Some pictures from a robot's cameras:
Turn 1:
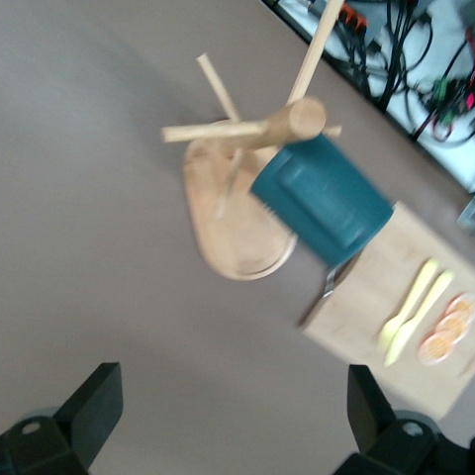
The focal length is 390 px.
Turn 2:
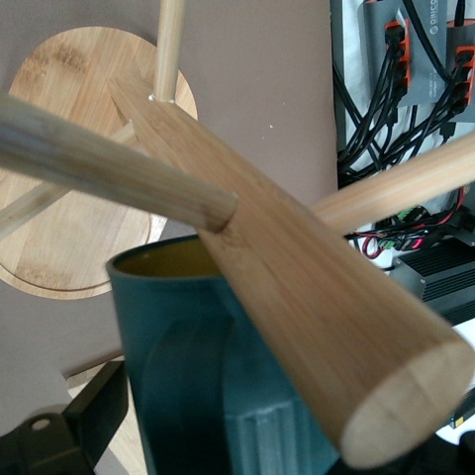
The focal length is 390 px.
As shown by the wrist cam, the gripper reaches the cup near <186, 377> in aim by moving up.
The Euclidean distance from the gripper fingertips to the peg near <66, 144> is thirteen centimetres.
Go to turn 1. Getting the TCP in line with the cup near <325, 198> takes six centimetres right and eight centimetres up.
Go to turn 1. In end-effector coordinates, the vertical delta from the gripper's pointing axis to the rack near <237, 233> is four centimetres up.
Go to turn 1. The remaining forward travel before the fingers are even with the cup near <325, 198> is thirteen centimetres.
